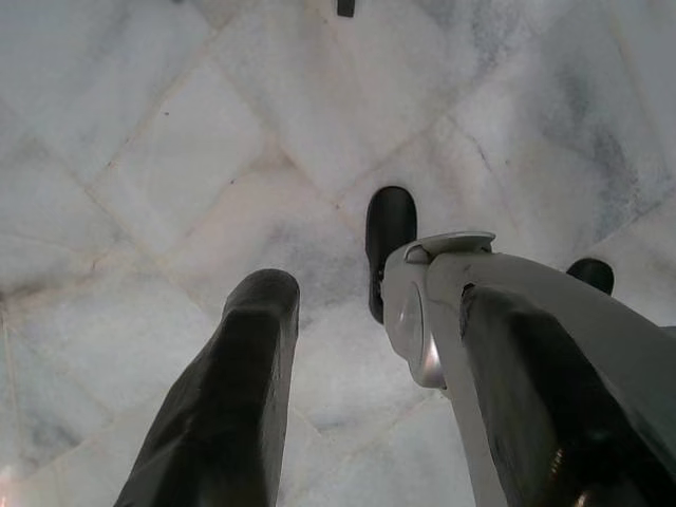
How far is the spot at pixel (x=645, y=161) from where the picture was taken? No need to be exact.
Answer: 24 inches or so.
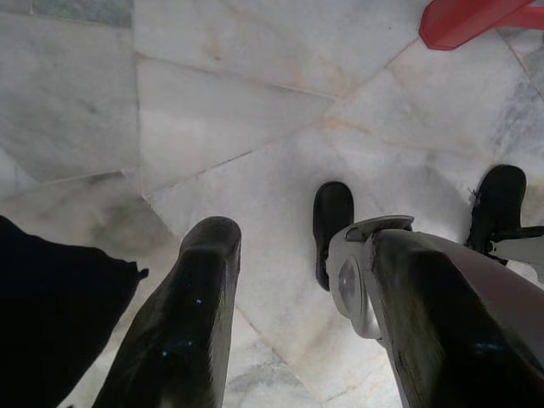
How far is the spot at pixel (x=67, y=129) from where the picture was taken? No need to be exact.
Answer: 24 inches or so.
